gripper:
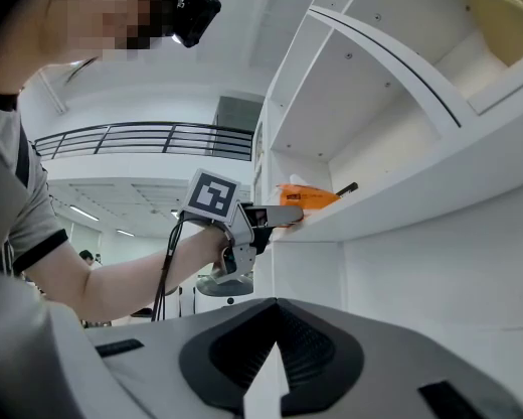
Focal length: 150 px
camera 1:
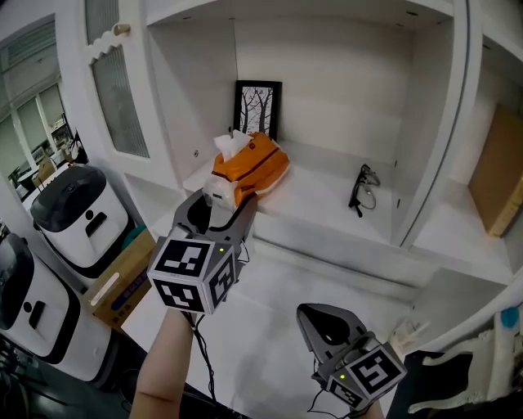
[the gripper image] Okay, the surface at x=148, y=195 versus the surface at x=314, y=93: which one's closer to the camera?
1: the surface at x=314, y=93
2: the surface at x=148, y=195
1
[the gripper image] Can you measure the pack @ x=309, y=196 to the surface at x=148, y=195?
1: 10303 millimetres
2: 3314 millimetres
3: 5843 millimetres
2
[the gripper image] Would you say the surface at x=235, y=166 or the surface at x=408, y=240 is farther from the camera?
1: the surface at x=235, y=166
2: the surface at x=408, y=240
1
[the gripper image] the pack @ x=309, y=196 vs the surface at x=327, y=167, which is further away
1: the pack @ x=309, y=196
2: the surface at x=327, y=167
2
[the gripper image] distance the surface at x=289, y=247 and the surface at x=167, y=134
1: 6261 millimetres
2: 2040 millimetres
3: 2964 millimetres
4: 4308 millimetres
3
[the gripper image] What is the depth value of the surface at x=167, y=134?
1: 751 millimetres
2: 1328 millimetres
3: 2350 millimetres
3
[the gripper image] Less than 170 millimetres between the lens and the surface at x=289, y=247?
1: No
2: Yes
1
